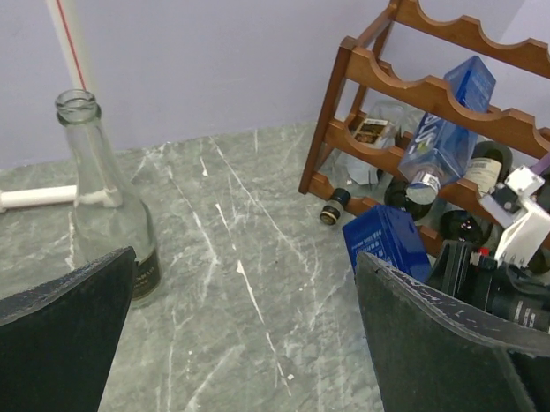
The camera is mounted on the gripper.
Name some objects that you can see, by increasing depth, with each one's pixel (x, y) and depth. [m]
clear glass bottle: [109, 213], 0.370 m
blue glass bottle: [440, 151], 0.450 m
dark wine bottle: [333, 209], 0.590 m
dark wine bottle: [395, 196], 0.606 m
clear glass bottle: [380, 128], 0.657 m

